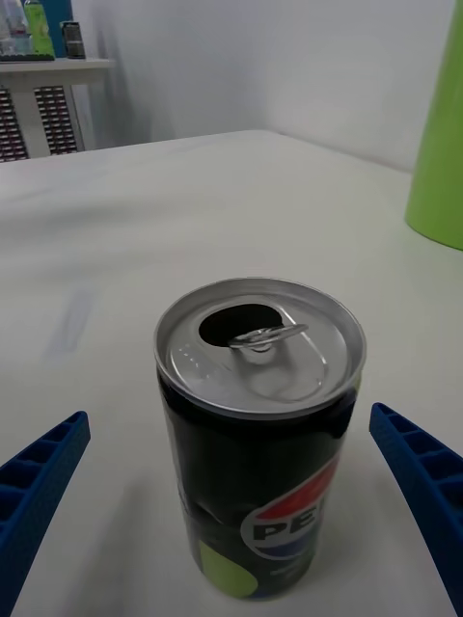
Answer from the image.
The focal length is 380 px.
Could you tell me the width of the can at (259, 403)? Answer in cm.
4.5 cm
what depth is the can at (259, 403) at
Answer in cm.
7.8 cm
